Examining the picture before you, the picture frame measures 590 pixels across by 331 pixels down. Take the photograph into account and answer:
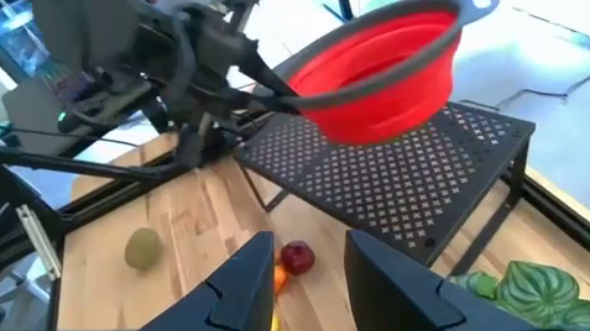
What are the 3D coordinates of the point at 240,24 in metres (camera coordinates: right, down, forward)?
(-0.047, -0.120, 0.341)

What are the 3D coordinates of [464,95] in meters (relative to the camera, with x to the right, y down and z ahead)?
(0.818, -0.337, 1.976)

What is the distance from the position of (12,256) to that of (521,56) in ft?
7.363

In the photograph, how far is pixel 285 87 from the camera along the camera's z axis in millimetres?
378

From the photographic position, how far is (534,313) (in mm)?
321

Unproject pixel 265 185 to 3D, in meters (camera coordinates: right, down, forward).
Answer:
(-0.054, 0.037, 0.722)

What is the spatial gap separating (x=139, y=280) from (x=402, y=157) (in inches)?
18.66

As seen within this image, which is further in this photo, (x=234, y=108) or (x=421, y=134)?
(x=421, y=134)

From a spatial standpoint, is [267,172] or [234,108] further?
[267,172]

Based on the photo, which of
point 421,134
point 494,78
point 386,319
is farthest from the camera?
point 494,78

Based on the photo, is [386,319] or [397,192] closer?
[386,319]

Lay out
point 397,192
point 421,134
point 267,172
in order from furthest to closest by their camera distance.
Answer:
point 267,172 → point 421,134 → point 397,192

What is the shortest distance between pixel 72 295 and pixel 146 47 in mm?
566

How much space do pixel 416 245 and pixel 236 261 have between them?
0.346 m

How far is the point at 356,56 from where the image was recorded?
0.458m

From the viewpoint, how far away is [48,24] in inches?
10.16

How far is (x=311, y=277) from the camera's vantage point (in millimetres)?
566

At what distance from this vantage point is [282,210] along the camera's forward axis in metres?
0.670

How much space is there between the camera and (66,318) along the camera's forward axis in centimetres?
65.0

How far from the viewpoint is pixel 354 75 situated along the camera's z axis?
18.07 inches

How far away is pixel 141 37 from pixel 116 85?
2.809 feet

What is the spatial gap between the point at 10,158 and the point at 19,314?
147.9 centimetres

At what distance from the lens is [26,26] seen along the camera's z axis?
11.291ft
